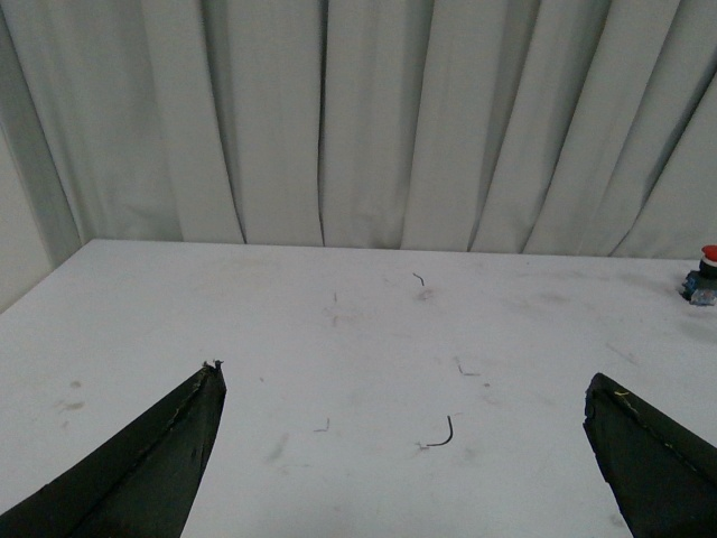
the surface at (271, 439) depth (from camera) (millimeters): 388
the surface at (433, 461)/the surface at (430, 104) closer to camera: surface at (433, 461)
distance from camera to the surface at (463, 441) (millimeters): 396
the surface at (490, 293) distance from viewpoint (millimeters): 609
